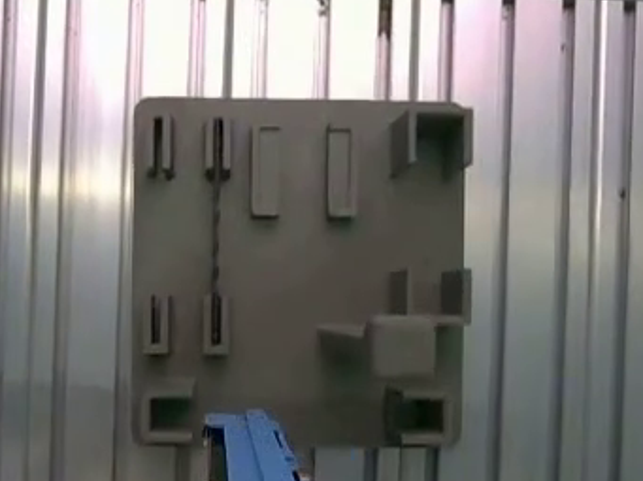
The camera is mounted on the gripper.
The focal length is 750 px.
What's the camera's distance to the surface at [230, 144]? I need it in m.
That's 0.469 meters.
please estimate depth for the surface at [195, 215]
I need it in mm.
Looks like 465 millimeters.
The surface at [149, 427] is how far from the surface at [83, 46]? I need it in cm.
24.4 centimeters or so.
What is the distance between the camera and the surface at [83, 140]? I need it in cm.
Depth: 46.7 centimeters.
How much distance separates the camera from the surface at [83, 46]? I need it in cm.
Maybe 47.3 centimeters.
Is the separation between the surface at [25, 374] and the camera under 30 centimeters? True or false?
False
